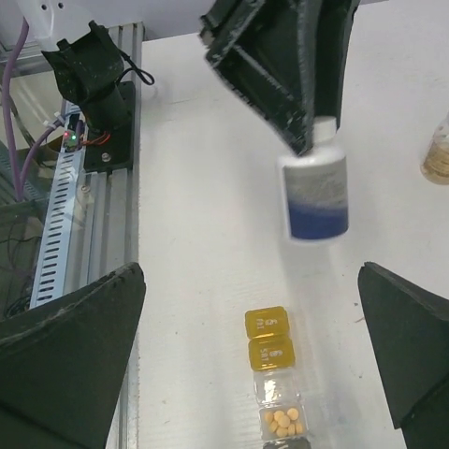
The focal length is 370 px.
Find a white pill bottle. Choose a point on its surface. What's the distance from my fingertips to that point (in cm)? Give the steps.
Where the fingertips would meet: at (252, 270), depth ≈ 14.9 cm
White pill bottle: at (313, 178), depth ≈ 24.6 cm
Ahead = object depth − fingertip depth = 24.6 − 14.9 = 9.7 cm
Right of the fingertips ≈ 4.1 cm
Down from the fingertips ≈ -5.1 cm
Straight-line distance = √(ahead² + right² + down²) = √(9.7² + 4.1² + (-5.1)²) = 11.7 cm
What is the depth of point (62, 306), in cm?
9.6
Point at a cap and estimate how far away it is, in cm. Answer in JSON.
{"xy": [325, 125], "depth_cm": 24.3}
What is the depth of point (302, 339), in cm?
36.6
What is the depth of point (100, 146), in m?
0.540
